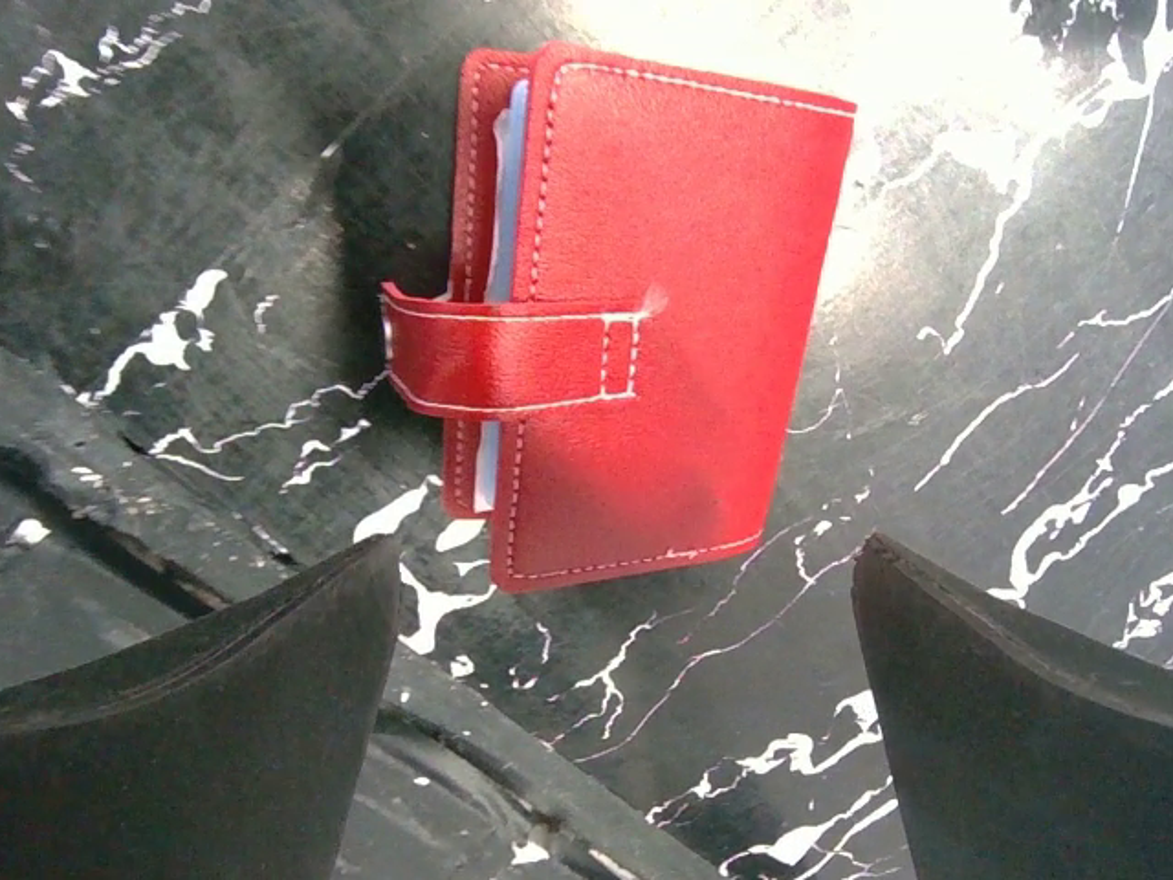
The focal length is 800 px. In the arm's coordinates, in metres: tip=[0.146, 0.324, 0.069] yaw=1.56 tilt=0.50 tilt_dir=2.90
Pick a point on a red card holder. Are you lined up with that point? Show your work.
Red card holder: at (662, 310)
Spot straight below the gripper: (611, 496)
Offset right in the image ≈ 0.011 m
Offset up in the image ≈ 0.040 m
Image right, in the arm's axes = (cos(yaw), sin(yaw)) = (cos(1.56), sin(1.56)) = (0.011, 1.000)
Image up, in the arm's axes = (-sin(yaw), cos(yaw)) = (-1.000, 0.011)
Move = offset right · image right + offset up · image up = 0.011 · (0.011, 1.000) + 0.040 · (-1.000, 0.011) = (-0.040, 0.011) m
Goal = tip + move = (0.146, 0.324) + (-0.040, 0.011) = (0.106, 0.335) m
Distance to move = √((-0.040)² + 0.011²) = 0.041 m
Lined up (within 0.02 m)? 0.041 ≥ 0.02, so no
